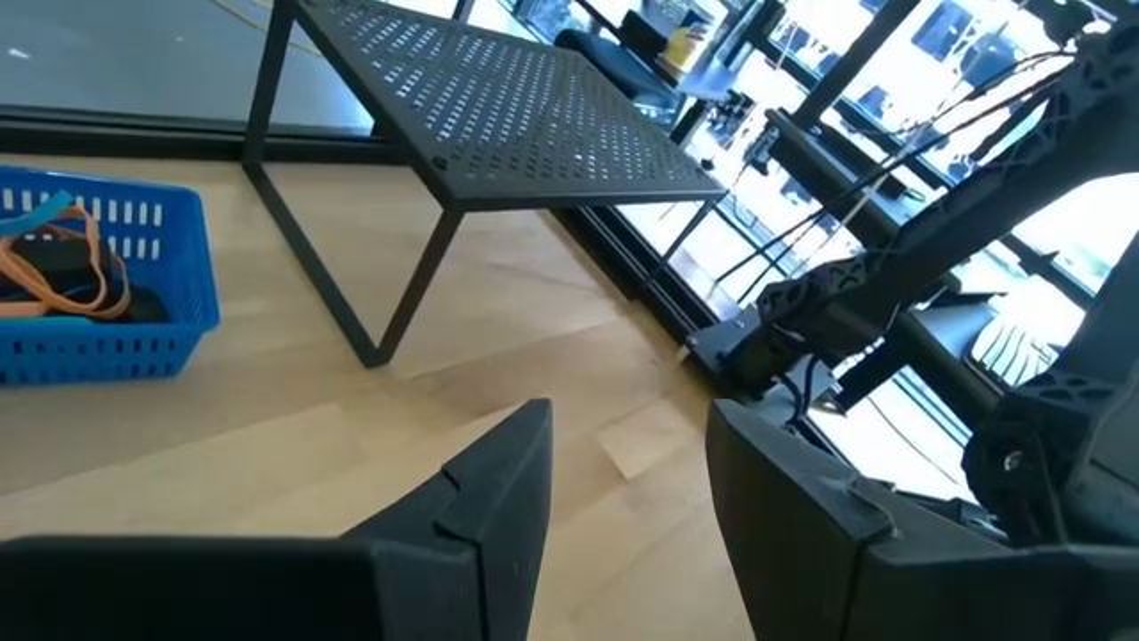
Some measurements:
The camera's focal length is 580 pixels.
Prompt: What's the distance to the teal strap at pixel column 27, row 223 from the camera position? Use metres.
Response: 0.279 meters or so.

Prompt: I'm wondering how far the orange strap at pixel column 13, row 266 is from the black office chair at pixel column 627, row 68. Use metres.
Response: ~2.251 meters

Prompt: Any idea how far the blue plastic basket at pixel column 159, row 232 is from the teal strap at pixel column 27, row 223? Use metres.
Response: It's about 0.072 meters.

